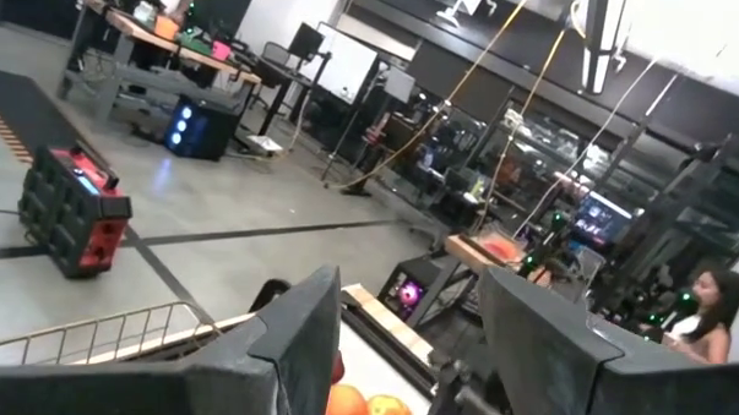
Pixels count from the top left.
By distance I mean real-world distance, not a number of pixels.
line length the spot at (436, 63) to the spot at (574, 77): 1.63 m
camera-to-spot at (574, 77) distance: 4.61 m
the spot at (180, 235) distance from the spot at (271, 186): 1.52 m
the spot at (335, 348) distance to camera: 0.10 m
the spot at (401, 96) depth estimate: 5.04 m
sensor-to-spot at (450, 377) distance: 0.51 m
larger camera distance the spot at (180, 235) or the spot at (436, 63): the spot at (436, 63)
